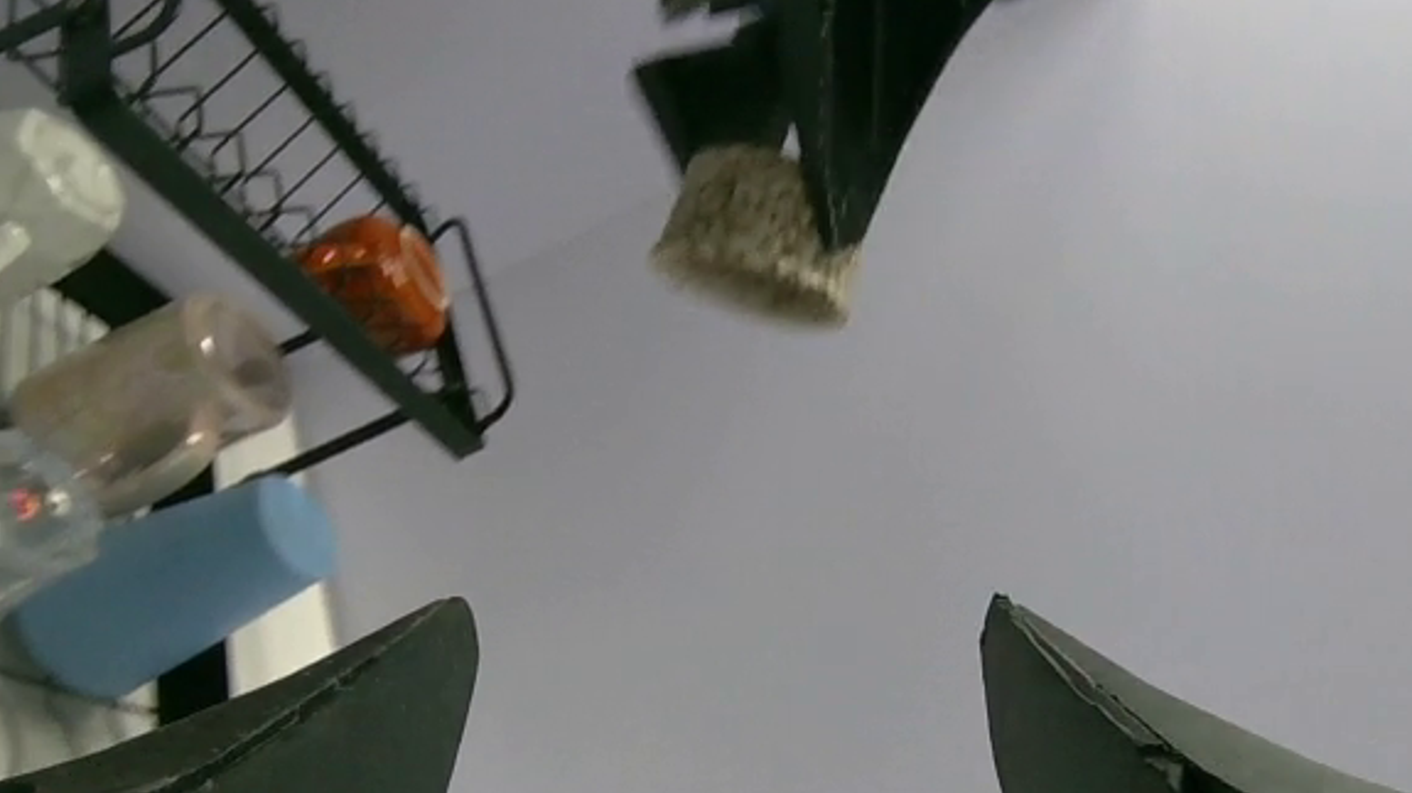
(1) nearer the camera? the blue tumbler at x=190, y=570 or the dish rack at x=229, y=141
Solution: the blue tumbler
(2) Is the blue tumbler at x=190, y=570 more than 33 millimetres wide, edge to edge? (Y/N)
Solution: Y
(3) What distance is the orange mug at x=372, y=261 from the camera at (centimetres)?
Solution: ~51.7 centimetres
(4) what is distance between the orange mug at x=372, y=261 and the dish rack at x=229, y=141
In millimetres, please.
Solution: ~267 millimetres
